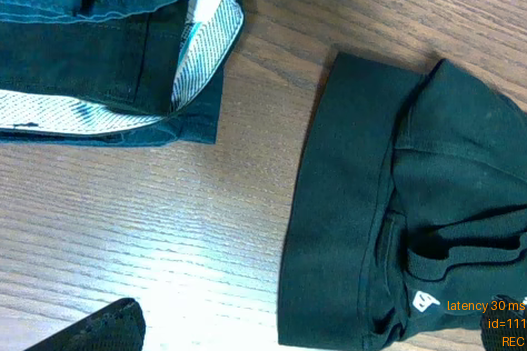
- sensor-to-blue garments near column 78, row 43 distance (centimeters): 16.3
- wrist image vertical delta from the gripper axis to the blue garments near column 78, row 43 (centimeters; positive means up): 6.0
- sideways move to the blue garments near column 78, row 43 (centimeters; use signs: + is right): -10.7
